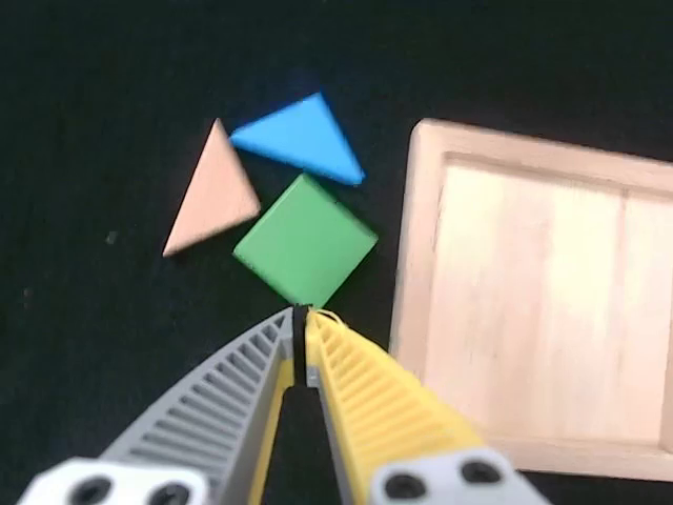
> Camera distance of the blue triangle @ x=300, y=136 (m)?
In this image, the depth of the blue triangle @ x=300, y=136 is roughly 0.163 m.
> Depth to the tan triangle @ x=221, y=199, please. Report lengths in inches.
The tan triangle @ x=221, y=199 appears at a camera distance of 6.2 in.
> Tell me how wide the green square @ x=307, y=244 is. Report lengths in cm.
The span of the green square @ x=307, y=244 from edge to edge is 3.5 cm.
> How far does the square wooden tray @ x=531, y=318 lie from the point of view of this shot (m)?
In camera coordinates, the square wooden tray @ x=531, y=318 has a depth of 0.176 m.
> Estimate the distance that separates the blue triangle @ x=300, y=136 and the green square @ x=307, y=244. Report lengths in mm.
Taking depth into account, the blue triangle @ x=300, y=136 and the green square @ x=307, y=244 are 37 mm apart.
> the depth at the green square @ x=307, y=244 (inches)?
The green square @ x=307, y=244 sits 6.3 in from the camera.
